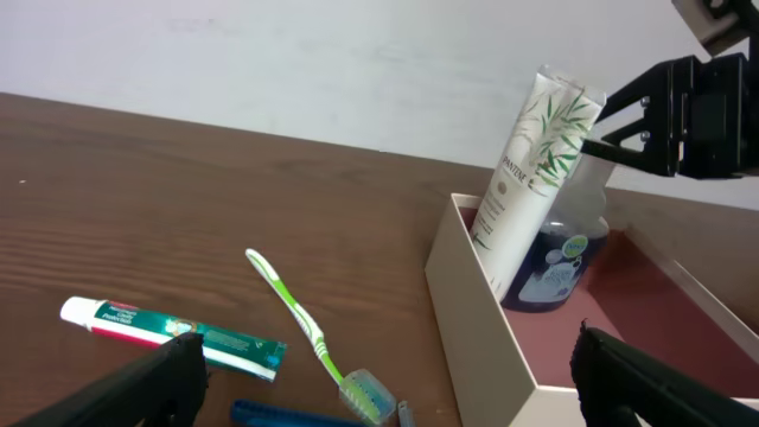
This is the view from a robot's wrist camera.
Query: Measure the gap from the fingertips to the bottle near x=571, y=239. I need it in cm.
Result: The bottle near x=571, y=239 is 27.5 cm away.
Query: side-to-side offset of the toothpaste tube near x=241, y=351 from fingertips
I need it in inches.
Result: 3.7 in left, approximately.
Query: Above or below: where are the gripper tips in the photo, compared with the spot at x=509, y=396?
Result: In the photo, the gripper tips are above the spot at x=509, y=396.
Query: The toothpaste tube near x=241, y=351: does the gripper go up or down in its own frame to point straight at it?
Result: Go down.
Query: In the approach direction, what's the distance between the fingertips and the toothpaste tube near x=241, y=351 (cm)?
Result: 12.1 cm along the approach axis.
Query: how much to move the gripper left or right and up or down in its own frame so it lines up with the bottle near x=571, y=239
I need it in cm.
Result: Move 15.8 cm right and 8.7 cm down.
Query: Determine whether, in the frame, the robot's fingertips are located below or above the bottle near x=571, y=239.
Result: The robot's fingertips appear below the bottle near x=571, y=239 in the frame.
